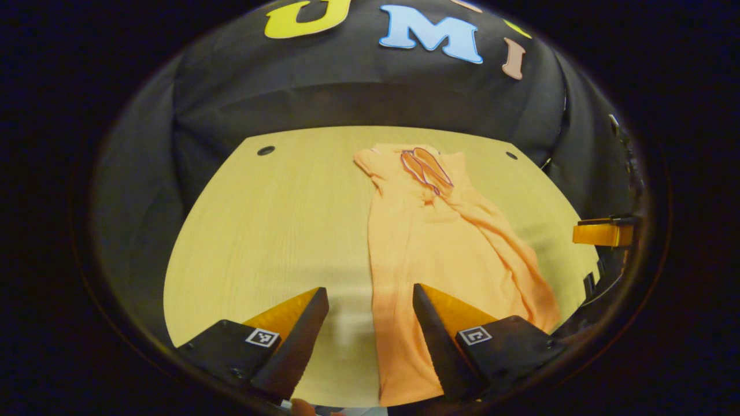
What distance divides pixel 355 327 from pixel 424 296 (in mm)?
111

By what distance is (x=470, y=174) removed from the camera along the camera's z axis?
1.355ft

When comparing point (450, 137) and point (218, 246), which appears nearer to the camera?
point (218, 246)

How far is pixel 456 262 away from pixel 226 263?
1.145ft

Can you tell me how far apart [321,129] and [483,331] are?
0.712m

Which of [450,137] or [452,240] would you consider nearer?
[452,240]

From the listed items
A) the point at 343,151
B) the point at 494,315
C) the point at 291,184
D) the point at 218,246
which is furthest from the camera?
the point at 343,151

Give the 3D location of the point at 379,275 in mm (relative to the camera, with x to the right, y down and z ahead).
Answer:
(11, 87, 213)

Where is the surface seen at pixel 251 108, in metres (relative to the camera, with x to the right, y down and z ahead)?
(-0.447, -0.442, 0.483)

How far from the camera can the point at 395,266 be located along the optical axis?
0.735 feet

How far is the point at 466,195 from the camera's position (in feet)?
1.128

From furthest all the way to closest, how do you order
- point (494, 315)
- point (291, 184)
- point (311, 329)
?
point (291, 184), point (494, 315), point (311, 329)

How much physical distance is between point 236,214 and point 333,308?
269mm

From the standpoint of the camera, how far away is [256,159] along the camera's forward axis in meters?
0.449

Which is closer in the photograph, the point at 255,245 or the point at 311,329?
the point at 311,329

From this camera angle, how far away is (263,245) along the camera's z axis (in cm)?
24.6

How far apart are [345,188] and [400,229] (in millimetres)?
151

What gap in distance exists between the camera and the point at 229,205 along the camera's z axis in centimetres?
30.9

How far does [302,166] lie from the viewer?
1.366ft

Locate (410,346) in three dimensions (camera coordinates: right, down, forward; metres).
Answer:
(0.044, 0.168, 0.148)

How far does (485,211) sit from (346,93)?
59.3 cm

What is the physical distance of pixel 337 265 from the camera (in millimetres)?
232

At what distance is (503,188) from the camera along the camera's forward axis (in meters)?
0.383
